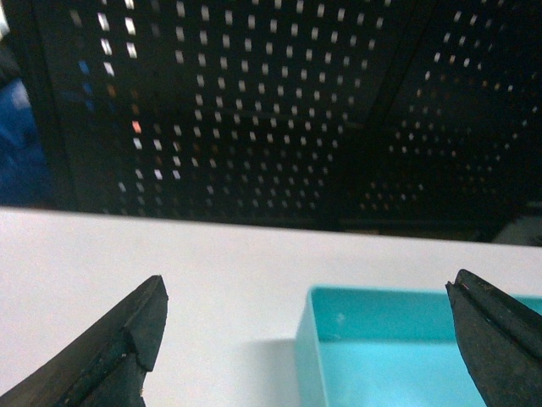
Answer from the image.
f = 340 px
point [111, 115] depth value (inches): 24
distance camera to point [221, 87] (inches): 25
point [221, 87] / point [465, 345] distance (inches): 24
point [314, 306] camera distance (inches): 13
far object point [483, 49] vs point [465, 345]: point [483, 49]
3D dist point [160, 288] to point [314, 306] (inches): 10
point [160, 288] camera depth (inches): 4
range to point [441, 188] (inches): 36
